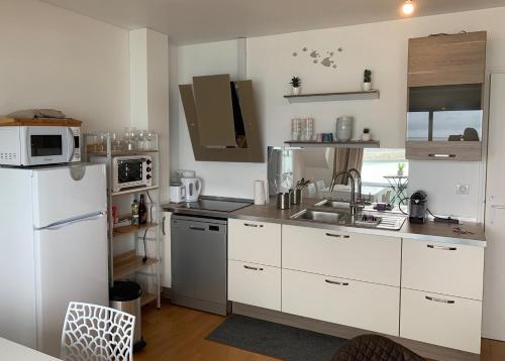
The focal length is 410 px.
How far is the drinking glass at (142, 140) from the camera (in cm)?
352.5
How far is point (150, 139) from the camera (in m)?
3.60
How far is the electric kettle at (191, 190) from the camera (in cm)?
398.7
